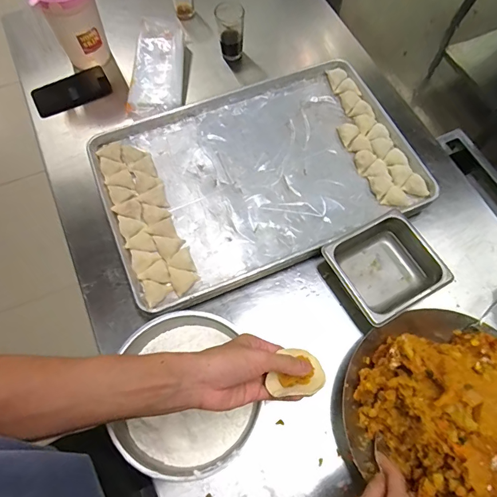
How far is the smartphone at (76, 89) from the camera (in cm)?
89.1
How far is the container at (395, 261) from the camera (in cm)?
67.0
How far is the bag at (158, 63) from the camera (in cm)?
88.4
